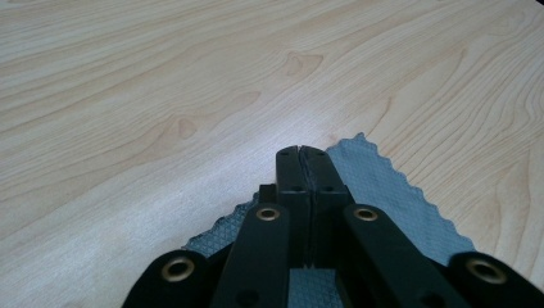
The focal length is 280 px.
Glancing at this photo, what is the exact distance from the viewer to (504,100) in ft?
0.775

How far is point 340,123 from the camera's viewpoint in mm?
199

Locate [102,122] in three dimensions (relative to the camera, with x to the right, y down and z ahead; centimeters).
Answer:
(-10.6, -2.0, 17.3)

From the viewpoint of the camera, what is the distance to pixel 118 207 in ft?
0.496

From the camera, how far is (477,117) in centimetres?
22.2

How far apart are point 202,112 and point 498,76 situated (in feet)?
0.863

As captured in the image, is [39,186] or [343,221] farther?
[39,186]

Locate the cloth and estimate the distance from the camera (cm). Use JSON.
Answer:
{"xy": [385, 193], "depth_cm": 17.6}

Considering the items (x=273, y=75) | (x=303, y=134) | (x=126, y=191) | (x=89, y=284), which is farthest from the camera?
(x=273, y=75)

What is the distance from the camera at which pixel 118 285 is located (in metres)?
0.134

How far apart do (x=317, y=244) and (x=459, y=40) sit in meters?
0.284

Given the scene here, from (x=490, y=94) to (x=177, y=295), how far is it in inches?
11.32

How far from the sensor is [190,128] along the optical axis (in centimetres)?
18.0

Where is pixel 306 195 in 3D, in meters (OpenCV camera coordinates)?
(0.010, 0.012, 0.083)

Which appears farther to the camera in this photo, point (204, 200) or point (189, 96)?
point (189, 96)

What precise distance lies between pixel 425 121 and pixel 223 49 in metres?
0.165

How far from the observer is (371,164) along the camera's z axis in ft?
0.609

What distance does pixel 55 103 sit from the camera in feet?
0.572
